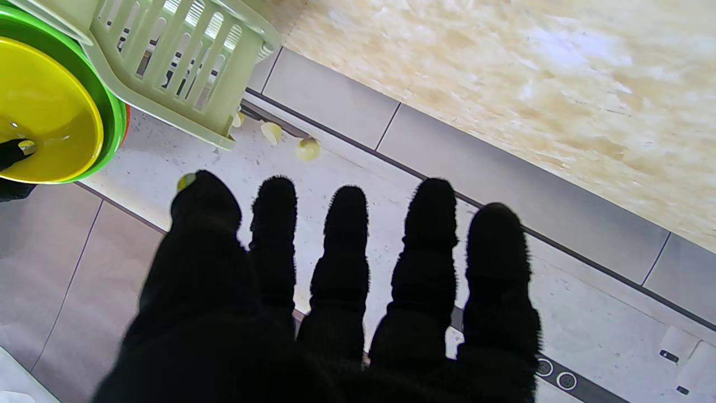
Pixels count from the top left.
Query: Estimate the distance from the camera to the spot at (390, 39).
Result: The spot at (390, 39) is at a depth of 331 millimetres.
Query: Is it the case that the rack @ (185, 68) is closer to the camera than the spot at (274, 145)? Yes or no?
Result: yes
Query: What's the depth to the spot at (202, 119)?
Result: Along the camera's viewing axis, the spot at (202, 119) is 328 millimetres out.
